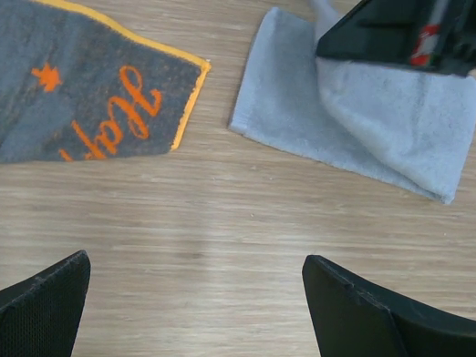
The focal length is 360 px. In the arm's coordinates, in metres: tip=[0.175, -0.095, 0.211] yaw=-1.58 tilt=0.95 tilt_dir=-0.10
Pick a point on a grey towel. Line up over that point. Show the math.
Grey towel: pixel (394, 127)
Spot straight below the gripper: (174, 253)
Gap right in the picture ≈ 0.221 m
Gap up in the picture ≈ 0.128 m
Picture right, in the arm's axes = (cos(yaw), sin(yaw)) = (cos(-1.58), sin(-1.58)) = (-0.009, -1.000)
Picture up, in the arm's axes = (-sin(yaw), cos(yaw)) = (1.000, -0.009)
Move = gap right · picture right + gap up · picture up = 0.221 · (-0.009, -1.000) + 0.128 · (1.000, -0.009) = (0.126, -0.222) m
New position = tip + move = (0.175, -0.095) + (0.126, -0.222) = (0.301, -0.317) m
Length of the move = √(0.126² + (-0.222)²) = 0.255 m
Lined up before the move (within 0.02 m)? 0.255 ≥ 0.02, so no
